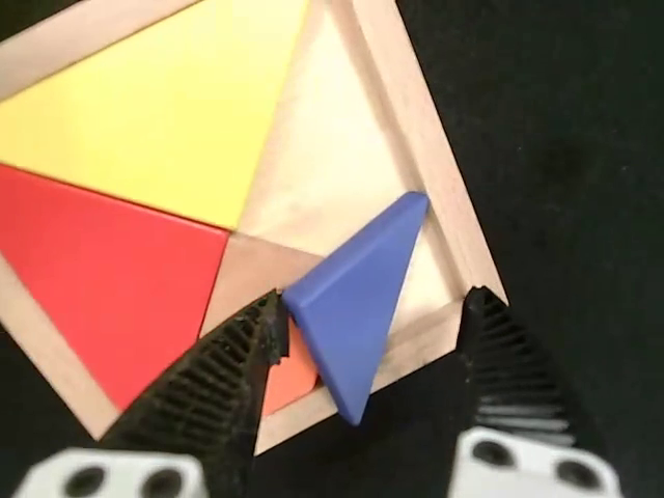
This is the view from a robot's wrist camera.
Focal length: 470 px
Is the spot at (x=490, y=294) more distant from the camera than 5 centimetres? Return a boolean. true
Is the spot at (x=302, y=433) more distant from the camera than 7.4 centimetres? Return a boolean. true
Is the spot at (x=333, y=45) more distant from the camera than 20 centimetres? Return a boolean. false
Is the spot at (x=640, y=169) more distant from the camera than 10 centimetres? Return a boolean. true
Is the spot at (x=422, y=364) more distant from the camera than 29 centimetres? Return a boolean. false
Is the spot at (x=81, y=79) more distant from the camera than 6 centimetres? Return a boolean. true
